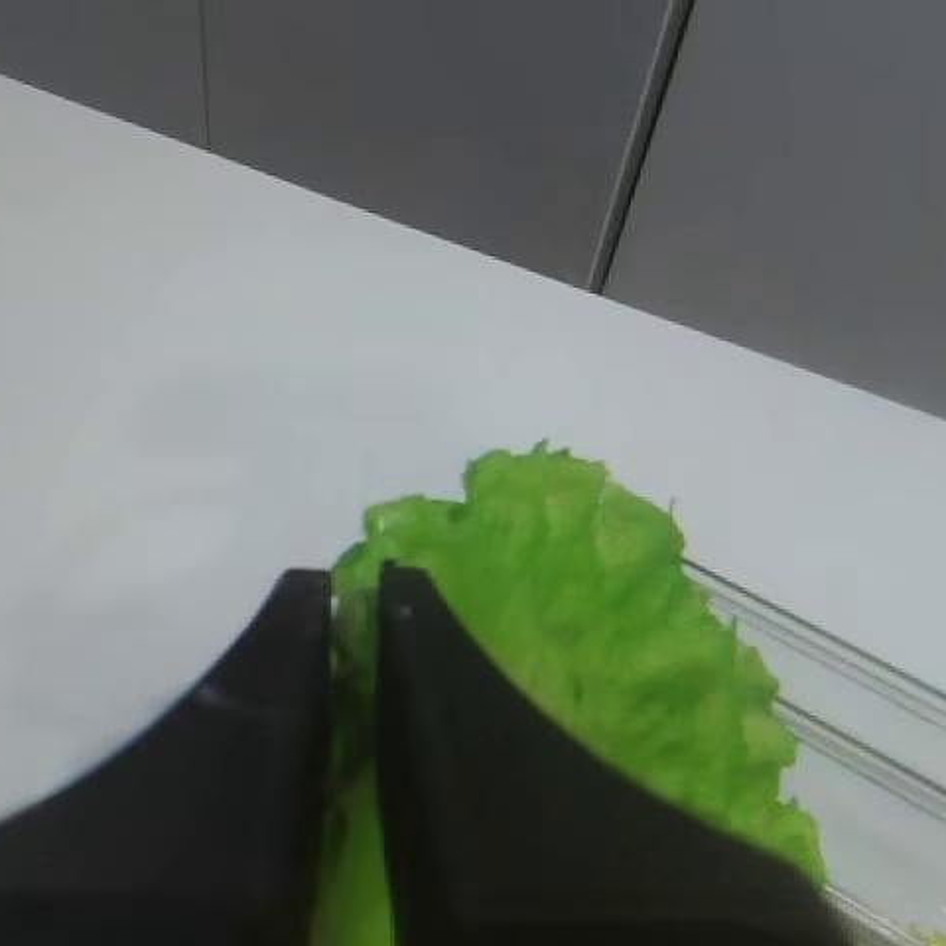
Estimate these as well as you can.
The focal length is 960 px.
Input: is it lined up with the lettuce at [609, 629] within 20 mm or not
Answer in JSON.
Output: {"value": false}
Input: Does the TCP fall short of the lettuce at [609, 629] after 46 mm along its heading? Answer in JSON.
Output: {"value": false}
